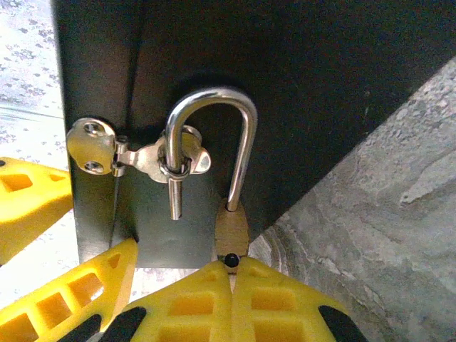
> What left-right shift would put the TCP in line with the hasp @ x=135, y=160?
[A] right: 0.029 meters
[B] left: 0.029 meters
B
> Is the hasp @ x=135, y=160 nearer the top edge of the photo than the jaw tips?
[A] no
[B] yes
B
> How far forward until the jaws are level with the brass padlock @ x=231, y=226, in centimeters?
1.4 centimeters.
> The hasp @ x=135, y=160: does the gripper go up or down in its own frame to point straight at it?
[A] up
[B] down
A
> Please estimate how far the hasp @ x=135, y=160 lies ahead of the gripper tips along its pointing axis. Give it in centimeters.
0.7 centimeters.
